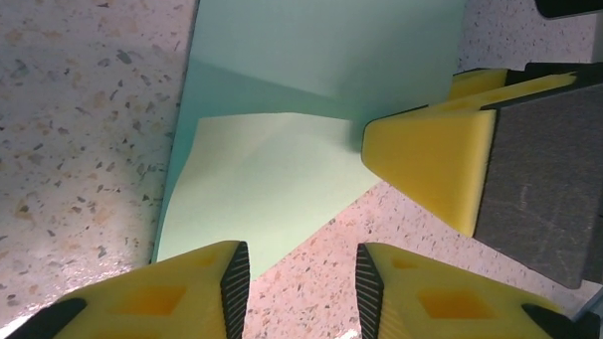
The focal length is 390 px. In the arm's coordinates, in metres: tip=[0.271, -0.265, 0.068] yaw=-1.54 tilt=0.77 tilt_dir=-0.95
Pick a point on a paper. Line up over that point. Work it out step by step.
Paper: pixel (265, 178)
Spot straight below the gripper: (202, 202)
Offset right in the picture ≈ 0.026 m
Offset up in the picture ≈ 0.005 m
Picture right, in the arm's axes = (cos(yaw), sin(yaw)) = (cos(-1.54), sin(-1.54)) = (0.031, -1.000)
Picture up, in the arm's axes = (-sin(yaw), cos(yaw)) = (1.000, 0.031)
Move = offset right × picture right + offset up × picture up = 0.026 × (0.031, -1.000) + 0.005 × (1.000, 0.031) = (0.006, -0.026) m
Target = tip + move = (0.271, -0.265) + (0.006, -0.026) = (0.277, -0.291) m
Distance to move = √(0.006² + (-0.026)²) = 0.027 m
Already lined up (within 0.02 m)? 0.027 ≥ 0.02, so no
